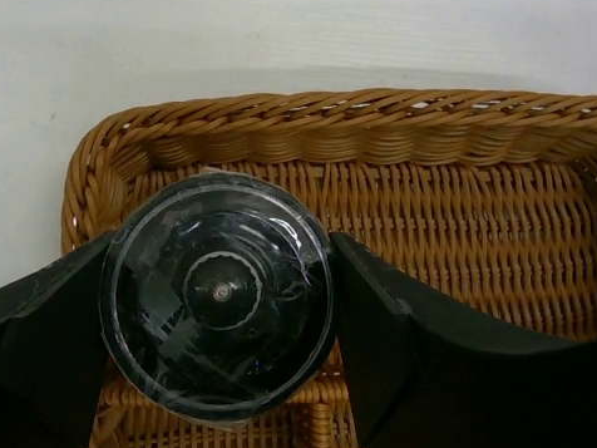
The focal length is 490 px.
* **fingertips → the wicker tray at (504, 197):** 0.194 meters
